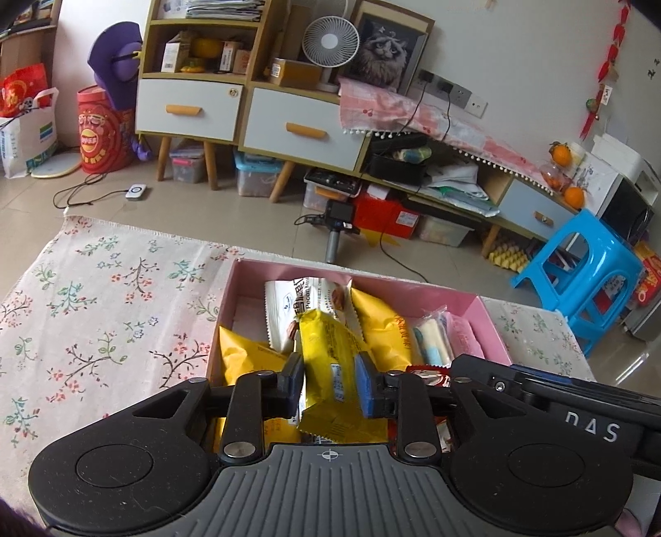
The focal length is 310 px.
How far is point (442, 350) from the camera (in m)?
0.228
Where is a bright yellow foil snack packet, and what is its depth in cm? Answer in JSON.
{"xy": [386, 332], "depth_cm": 22.6}
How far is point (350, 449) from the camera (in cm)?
6.1
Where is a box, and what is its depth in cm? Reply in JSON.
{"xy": [288, 73], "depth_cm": 71.4}
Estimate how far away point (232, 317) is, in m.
0.243
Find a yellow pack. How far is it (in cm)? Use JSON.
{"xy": [244, 357], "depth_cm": 17.7}
